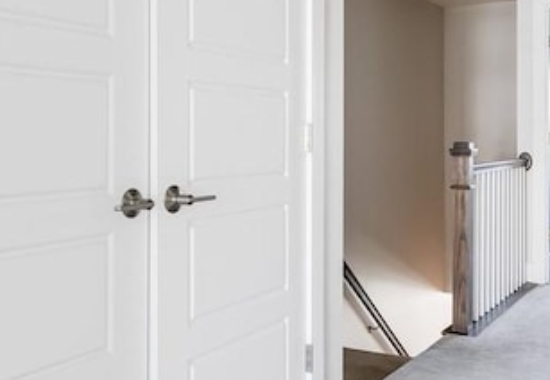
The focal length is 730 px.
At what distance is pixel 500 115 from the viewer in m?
6.70

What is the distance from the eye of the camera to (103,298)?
5.55 feet

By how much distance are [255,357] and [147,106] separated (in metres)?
0.86

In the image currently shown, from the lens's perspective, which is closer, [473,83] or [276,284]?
[276,284]

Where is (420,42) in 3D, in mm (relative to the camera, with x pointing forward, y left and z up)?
(6377, -1287, 1310)

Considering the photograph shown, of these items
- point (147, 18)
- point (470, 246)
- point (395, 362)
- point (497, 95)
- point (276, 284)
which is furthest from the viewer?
point (497, 95)

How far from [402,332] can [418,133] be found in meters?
1.72

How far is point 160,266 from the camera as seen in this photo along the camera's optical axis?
1832 mm

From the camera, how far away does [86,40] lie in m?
1.61

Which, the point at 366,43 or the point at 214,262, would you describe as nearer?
the point at 214,262

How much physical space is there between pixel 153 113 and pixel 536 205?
4.03 metres

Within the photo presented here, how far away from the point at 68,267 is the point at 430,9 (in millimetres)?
5622

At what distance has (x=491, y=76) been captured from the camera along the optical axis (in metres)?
6.73

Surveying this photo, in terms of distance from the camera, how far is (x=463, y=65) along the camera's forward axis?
687cm

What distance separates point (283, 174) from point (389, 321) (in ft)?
12.6

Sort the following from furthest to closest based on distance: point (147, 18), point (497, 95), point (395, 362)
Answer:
point (497, 95) > point (395, 362) > point (147, 18)

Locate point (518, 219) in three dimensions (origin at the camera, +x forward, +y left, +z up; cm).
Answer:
(496, -167, -20)

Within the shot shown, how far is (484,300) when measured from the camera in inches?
166

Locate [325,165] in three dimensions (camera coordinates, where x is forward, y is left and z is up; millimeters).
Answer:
(2532, -175, 85)

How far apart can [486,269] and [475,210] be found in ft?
1.34

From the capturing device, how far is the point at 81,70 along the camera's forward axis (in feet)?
5.25

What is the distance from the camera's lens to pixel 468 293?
398 centimetres

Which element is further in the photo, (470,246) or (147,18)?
(470,246)
